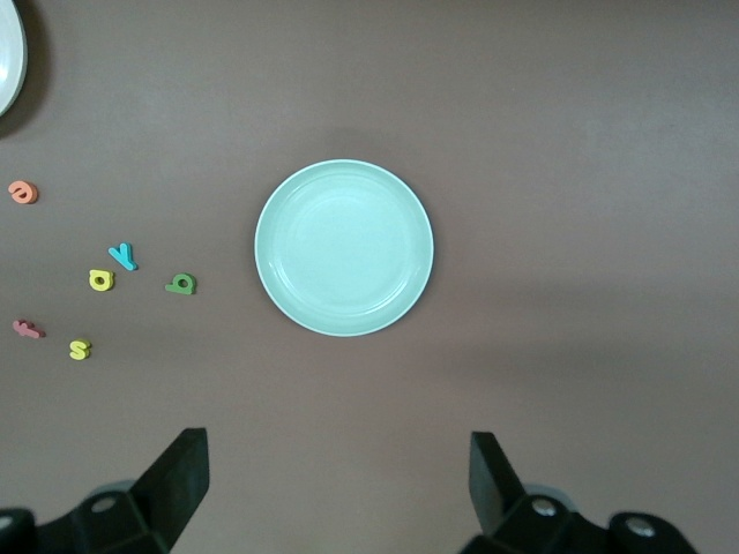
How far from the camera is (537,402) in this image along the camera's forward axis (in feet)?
1.827

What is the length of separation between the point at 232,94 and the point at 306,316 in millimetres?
263

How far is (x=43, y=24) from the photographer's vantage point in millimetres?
482

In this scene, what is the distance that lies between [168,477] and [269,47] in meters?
0.476

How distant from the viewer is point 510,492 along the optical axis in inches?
4.49

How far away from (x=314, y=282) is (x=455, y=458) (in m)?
0.292

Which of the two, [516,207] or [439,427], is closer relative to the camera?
[516,207]

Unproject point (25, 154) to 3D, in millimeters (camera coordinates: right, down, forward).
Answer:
(-399, -144, 509)

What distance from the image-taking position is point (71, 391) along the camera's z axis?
0.569m

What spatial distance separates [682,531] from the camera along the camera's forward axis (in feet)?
1.927

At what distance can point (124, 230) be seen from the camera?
525 mm

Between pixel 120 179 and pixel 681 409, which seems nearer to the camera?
pixel 120 179

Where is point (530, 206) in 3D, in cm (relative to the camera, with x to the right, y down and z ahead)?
(18.1, -8.3, 51.0)

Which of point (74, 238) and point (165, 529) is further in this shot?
point (74, 238)

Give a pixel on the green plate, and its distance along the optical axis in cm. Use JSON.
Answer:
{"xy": [344, 247], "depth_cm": 51.8}

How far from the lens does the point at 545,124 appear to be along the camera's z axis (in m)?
0.492

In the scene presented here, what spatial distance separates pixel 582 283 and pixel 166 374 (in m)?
0.522

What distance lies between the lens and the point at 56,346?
55.7 centimetres
